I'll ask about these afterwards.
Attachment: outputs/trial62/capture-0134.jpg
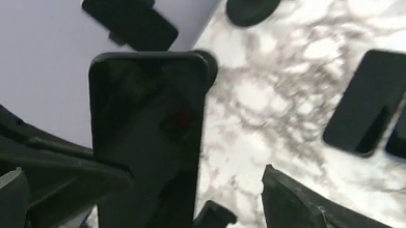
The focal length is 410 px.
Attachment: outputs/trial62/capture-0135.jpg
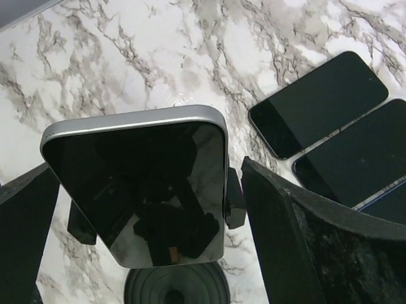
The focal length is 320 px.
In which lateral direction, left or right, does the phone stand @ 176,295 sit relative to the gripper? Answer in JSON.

{"result": "right"}

